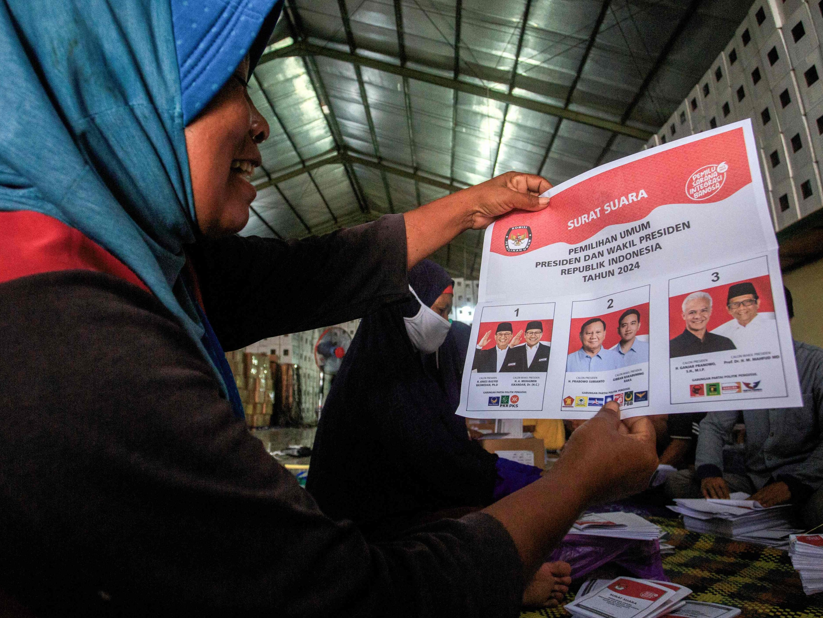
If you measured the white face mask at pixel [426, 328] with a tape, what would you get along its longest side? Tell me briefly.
I'd guess 18 centimetres.
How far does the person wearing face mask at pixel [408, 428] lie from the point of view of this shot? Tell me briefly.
Somewhere near 147 centimetres.
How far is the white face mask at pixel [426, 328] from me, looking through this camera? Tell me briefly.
171 centimetres, roughly.
